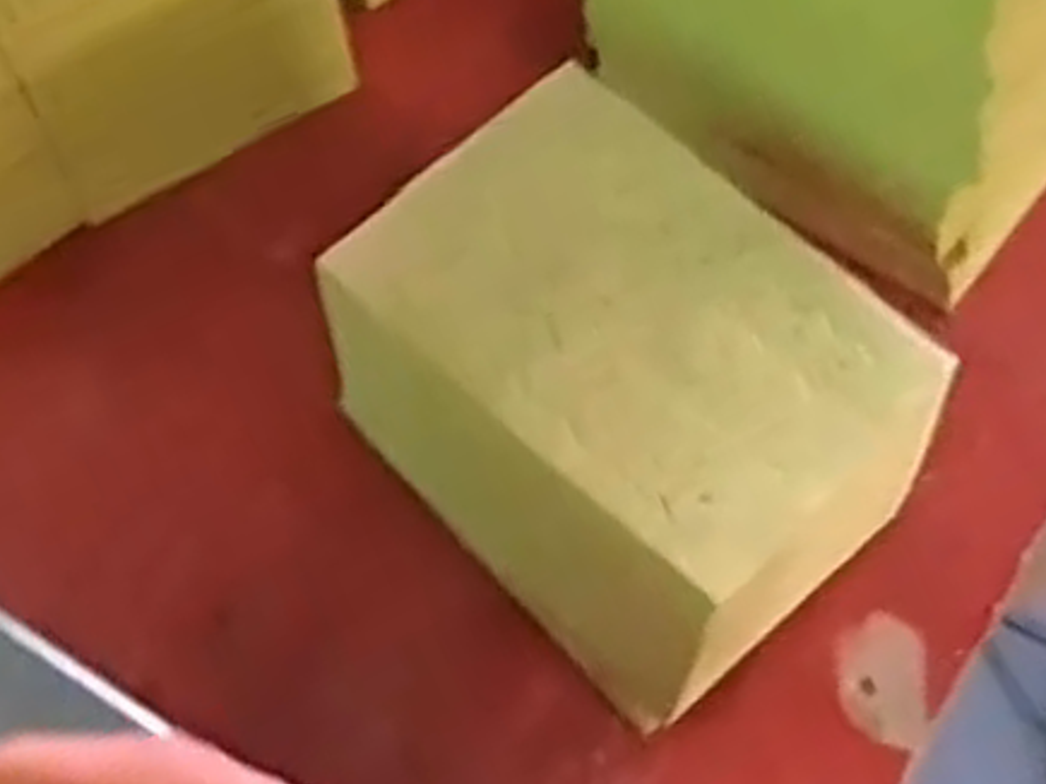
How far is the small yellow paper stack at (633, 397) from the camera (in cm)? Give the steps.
Edges: (434, 164), (828, 580)
Physical size ≈ 18.3 cm
Size in the image = √((828 - 434)² + (580 - 164)²) = 573 px
Focal length ≈ 1640 px
Depth = focal length · physical size / size in the image = 1640 · 18.3 / 573 = 52.4 cm
